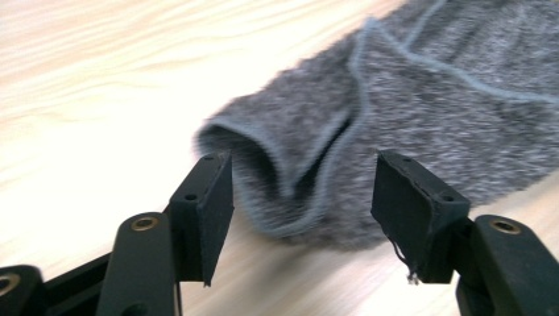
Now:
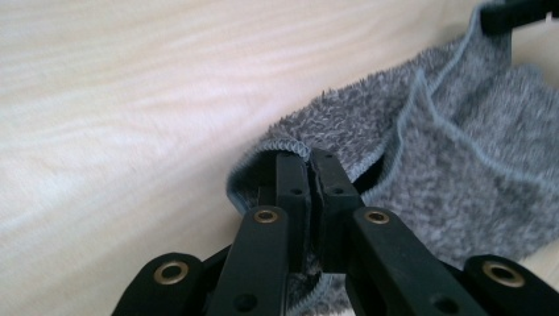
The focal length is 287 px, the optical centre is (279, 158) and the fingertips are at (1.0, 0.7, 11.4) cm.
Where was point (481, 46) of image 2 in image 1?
out of view
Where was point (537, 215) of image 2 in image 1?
[547, 134]
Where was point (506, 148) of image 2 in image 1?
[510, 72]
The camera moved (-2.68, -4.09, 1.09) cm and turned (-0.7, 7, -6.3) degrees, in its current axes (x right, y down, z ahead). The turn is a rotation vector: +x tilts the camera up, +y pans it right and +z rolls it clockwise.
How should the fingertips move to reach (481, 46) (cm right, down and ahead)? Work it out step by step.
Match in image 1: out of view, so can't triangulate
Depth by eye ≈ 24.1 cm
Right of the camera ≈ 17.2 cm
Down from the camera ≈ -9.5 cm
Offset = (right, down, depth) - fingertips = (17.2, -9.5, 24.1) - (1.0, 0.7, 11.4) = (16.2, -10.2, 12.7) cm
If I closed now, would that point be between the fingertips? no
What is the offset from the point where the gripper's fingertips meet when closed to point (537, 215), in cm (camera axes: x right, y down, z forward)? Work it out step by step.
Match in image 1: (547, 134)
Lens distortion: small
Corrected for the turn = (547, 134) rotated by (0.7, -7, 6.3) degrees = (489, 158)
Parallax in y = 158 - 215 = -57 px
Pixels from centre = 158 - 158 = 0 px
Depth = (focal length * move down - pixels from centre * move ahead) / parallax = (287 * (-4.09) - 0 * 1.09) / (-57) = (-1173.83 - 0) / (-57) = -1173.83 / (-57) = 20.6 cm
Right of the camera ≈ 18.7 cm
Down from the camera ≈ 4.1 cm
Offset = (right, down, depth) - fingertips = (18.7, 4.1, 20.6) - (1.0, 0.7, 11.4) = (17.7, 3.4, 9.2) cm
If I closed now, would that point be between the fingertips? no
